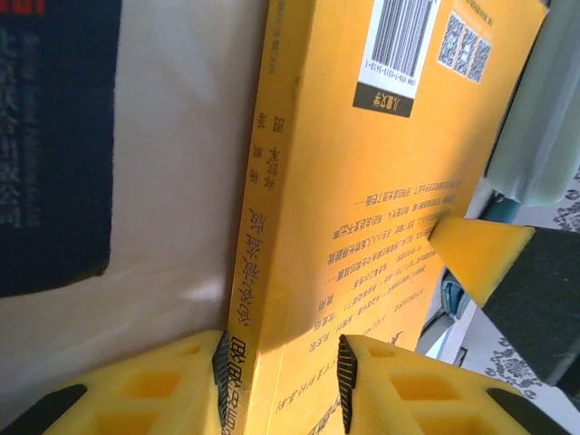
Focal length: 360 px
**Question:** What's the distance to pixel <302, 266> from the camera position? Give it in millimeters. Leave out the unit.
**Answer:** 86

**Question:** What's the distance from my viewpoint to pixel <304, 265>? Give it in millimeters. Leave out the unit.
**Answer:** 87

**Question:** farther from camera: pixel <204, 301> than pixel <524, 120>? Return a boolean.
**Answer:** False

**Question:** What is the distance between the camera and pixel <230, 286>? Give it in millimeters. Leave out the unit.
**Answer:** 96

